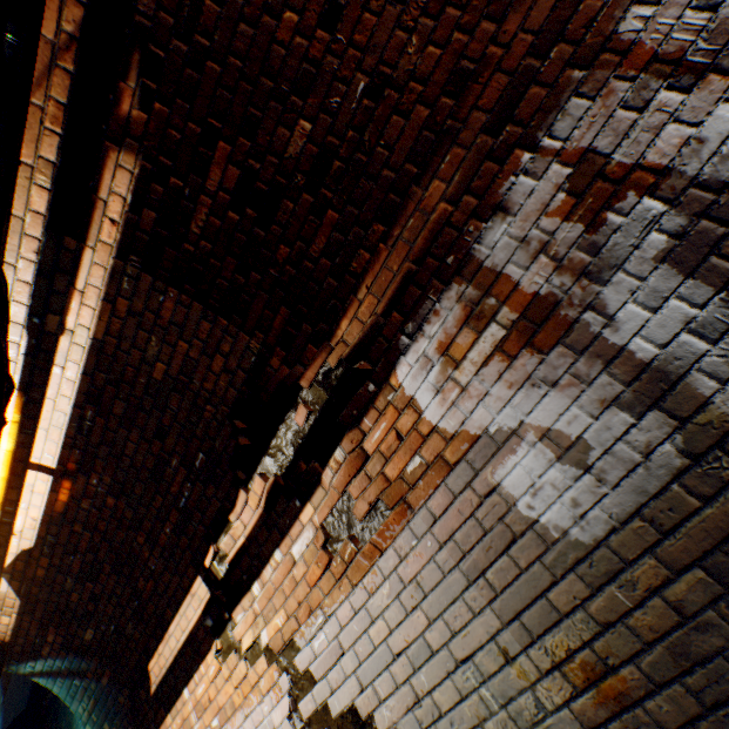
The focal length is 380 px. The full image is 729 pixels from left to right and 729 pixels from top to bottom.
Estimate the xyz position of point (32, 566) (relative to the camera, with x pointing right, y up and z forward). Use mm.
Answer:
(-3155, -1920, 3564)

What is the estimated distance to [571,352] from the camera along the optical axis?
1.42 meters

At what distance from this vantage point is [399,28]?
1788 mm

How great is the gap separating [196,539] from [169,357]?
4.84ft

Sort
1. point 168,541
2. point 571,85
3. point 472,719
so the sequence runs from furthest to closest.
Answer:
point 168,541, point 472,719, point 571,85

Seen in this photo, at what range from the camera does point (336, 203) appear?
2.06m

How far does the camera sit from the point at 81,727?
519 cm

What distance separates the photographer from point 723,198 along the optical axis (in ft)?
3.84

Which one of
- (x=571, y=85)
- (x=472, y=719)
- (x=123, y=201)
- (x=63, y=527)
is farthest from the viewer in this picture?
(x=63, y=527)

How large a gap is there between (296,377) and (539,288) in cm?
141

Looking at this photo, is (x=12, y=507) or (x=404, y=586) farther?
(x=12, y=507)

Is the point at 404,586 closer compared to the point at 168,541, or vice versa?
the point at 404,586

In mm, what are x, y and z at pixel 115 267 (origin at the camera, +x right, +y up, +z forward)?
(-1597, 624, 2418)

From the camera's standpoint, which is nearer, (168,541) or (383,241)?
(383,241)

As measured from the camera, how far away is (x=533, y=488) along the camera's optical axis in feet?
4.84

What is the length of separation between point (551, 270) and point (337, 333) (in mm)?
1133

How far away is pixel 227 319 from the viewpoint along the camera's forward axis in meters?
2.46

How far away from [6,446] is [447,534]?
3413 millimetres

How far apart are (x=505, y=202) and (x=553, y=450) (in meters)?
1.04

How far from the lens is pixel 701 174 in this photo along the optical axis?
1.21 metres

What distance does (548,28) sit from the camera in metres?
1.52

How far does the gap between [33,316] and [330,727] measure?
123 inches

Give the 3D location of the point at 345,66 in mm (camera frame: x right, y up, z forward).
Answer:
(-94, 1499, 1898)
